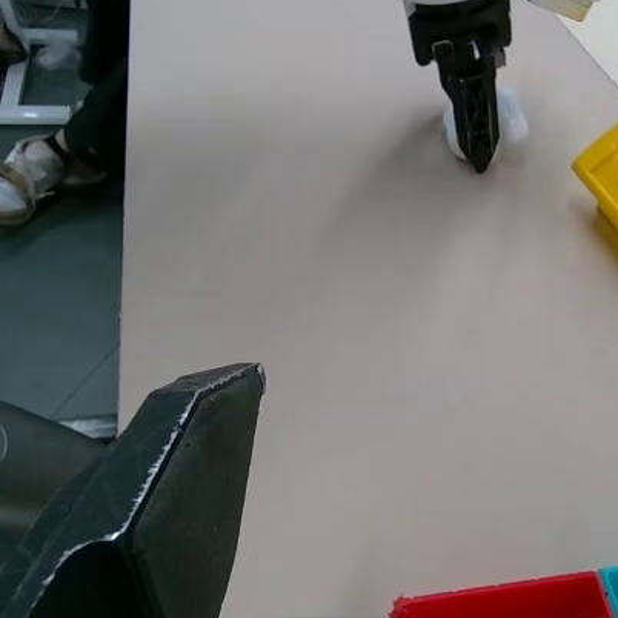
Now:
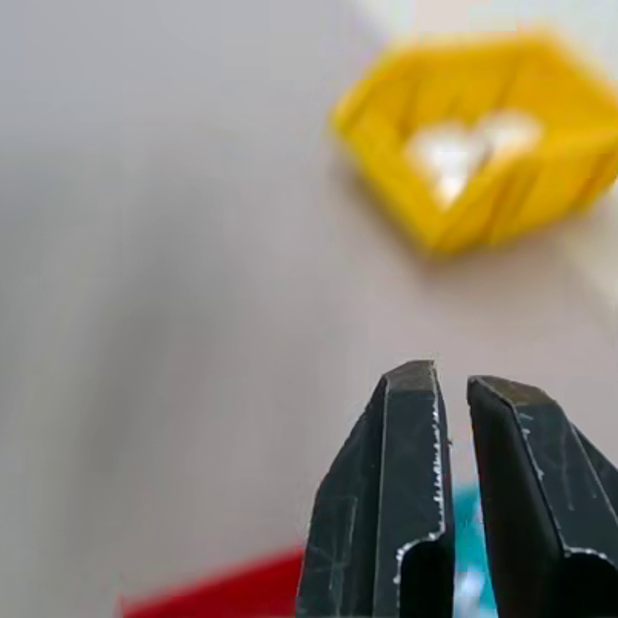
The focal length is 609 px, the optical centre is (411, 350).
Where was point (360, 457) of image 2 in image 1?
on the gripper
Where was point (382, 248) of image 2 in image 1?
out of view
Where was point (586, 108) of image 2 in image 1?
out of view
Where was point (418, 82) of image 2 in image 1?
out of view
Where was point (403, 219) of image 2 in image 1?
out of view
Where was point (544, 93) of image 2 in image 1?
out of view
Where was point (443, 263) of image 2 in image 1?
out of view
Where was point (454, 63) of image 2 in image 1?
out of view
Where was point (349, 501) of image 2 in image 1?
on the gripper
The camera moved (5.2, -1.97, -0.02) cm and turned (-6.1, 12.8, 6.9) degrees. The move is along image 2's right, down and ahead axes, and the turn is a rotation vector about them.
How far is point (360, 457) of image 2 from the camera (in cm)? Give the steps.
Match in image 1: it moves with the camera, so can't triangulate
Depth by eye ≈ 7.1 cm
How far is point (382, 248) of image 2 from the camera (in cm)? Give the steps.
Match in image 1: out of view, so can't triangulate
Depth by eye ≈ 35.4 cm
